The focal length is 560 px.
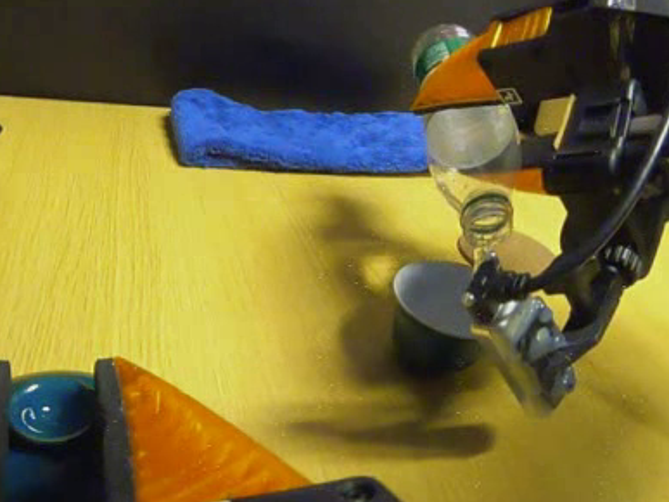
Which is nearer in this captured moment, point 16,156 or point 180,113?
point 16,156

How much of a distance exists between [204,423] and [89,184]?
1.153 feet

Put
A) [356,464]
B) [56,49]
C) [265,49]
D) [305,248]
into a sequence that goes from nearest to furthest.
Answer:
[356,464], [305,248], [56,49], [265,49]

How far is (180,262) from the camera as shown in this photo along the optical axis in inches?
13.56

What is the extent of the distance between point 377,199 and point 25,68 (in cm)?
42.5

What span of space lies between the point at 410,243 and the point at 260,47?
32.6cm

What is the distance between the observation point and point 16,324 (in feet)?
0.794

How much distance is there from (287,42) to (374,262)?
34.8 centimetres

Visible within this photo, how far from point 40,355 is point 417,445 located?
188 mm

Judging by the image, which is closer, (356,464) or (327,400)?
(356,464)

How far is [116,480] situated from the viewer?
0.302 feet

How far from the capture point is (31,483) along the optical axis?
0.341 ft

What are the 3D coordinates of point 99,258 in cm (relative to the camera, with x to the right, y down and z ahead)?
(-14.3, 0.7, 31.9)

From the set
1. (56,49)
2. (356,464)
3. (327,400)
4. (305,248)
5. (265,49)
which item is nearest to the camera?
(356,464)

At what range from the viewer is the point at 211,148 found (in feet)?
1.662

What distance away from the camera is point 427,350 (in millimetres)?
287

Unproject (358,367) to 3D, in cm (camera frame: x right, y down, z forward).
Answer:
(1.8, 7.0, 29.8)

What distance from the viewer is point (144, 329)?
0.276 m

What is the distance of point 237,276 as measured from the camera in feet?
1.147

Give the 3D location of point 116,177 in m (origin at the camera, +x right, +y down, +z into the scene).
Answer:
(-0.181, -0.069, 0.431)

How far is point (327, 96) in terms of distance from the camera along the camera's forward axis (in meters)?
0.677

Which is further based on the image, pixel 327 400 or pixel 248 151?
pixel 248 151

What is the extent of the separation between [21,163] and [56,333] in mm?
243
